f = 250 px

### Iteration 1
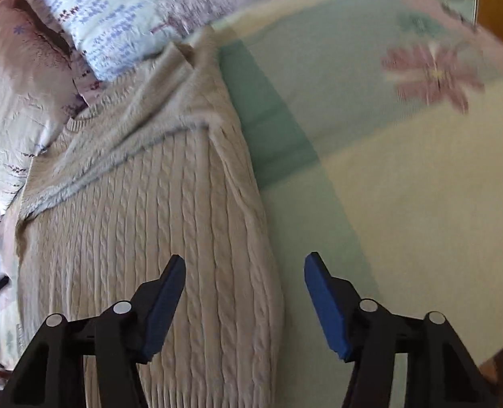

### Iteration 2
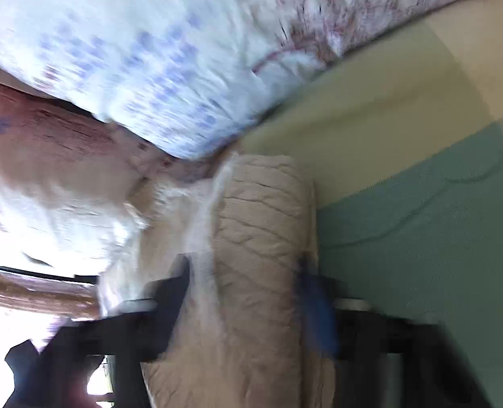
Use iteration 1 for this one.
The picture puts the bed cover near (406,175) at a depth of 13.0 cm.
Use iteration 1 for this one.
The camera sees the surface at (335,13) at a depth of 22.1 cm.
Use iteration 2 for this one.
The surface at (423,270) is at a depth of 9.7 cm.
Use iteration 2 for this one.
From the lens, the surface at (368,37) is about 12.6 cm away.
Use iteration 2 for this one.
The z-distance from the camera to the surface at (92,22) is 10.9 cm.
